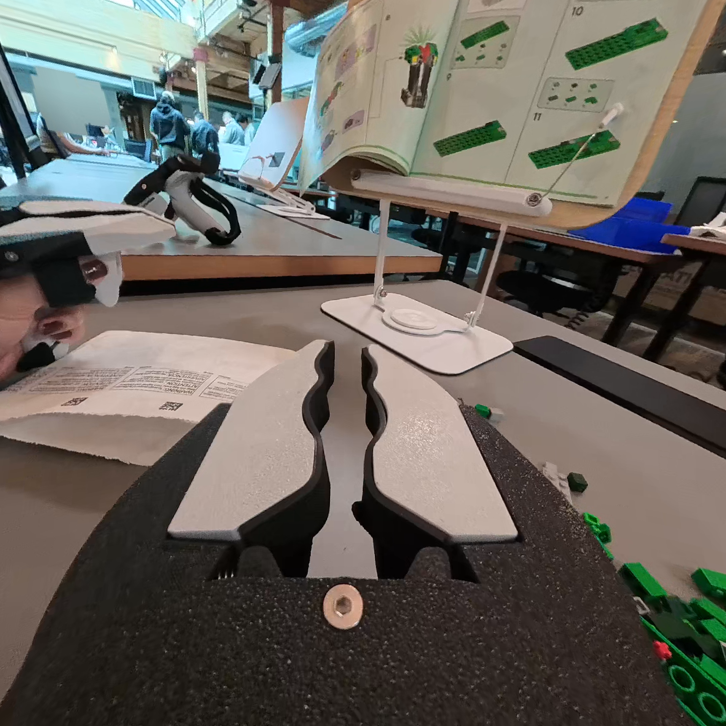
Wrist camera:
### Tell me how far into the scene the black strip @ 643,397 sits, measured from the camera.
approximately 37.4 cm

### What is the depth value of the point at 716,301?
approximately 302.3 cm

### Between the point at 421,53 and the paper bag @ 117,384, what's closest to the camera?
the paper bag @ 117,384

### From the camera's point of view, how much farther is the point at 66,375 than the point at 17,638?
approximately 10.5 cm

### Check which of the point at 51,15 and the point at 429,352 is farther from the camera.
the point at 51,15

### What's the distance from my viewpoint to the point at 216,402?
approximately 20.6 cm

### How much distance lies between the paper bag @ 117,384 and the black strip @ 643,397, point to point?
approximately 48.3 cm

